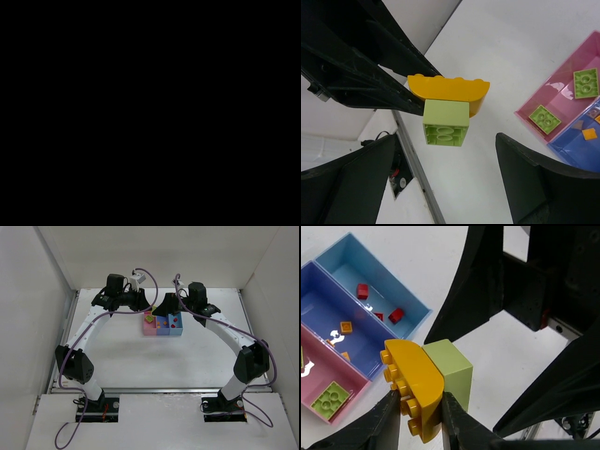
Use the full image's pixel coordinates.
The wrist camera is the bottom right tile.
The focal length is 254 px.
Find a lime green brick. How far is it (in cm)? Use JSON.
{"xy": [449, 373], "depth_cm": 14.0}
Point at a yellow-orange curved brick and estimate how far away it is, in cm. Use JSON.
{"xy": [414, 386], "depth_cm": 13.3}
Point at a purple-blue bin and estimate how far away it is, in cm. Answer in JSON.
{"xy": [304, 302], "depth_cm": 38.3}
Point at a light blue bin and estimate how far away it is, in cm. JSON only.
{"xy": [343, 266], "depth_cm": 41.7}
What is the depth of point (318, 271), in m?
0.342
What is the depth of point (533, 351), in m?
0.577
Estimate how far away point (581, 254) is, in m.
0.133
